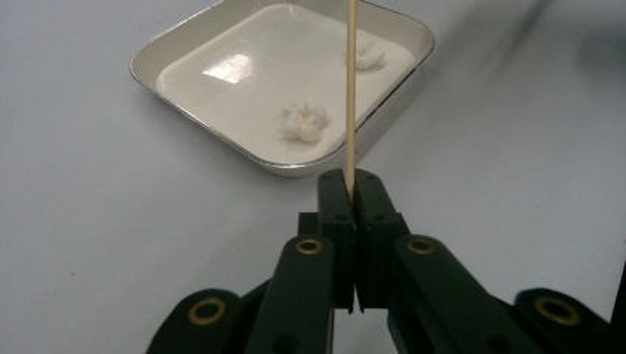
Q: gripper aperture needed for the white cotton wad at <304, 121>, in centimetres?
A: Around 2.3 cm, I'd say.
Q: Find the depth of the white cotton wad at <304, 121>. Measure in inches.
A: 6.7 in.
